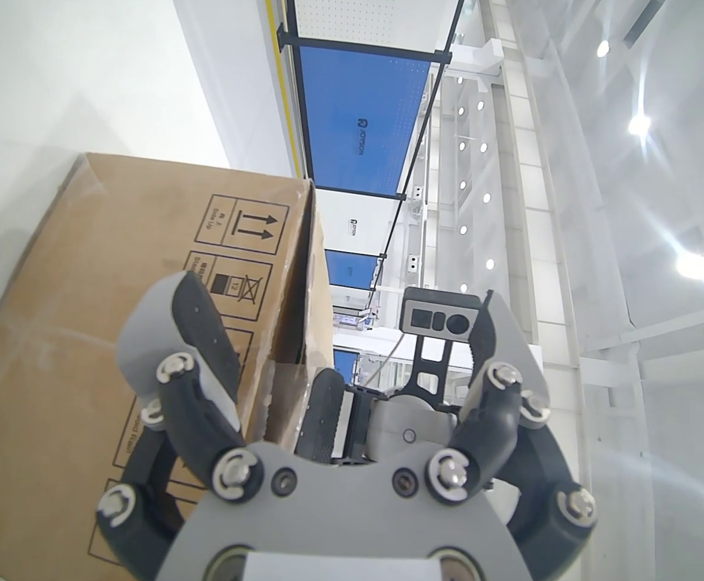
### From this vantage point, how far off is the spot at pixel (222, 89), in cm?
135 cm

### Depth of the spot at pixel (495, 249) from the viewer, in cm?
590 cm

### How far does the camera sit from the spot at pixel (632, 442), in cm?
348 cm

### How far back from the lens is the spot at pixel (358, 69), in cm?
200 cm

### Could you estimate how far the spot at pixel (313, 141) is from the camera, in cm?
262 cm

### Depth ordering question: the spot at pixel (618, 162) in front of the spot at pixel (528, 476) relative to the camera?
nope

